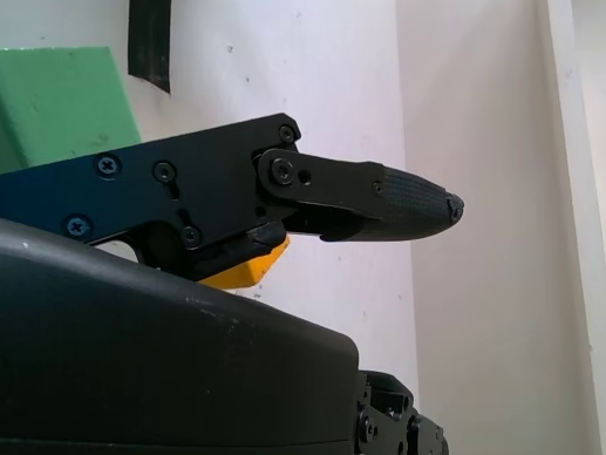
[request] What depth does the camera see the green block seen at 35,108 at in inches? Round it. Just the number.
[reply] 5
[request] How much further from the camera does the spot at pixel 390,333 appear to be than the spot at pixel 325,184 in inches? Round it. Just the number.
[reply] 20
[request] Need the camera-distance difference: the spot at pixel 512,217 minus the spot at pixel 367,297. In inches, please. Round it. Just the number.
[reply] 12
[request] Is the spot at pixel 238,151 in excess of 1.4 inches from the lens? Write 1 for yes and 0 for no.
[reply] 1
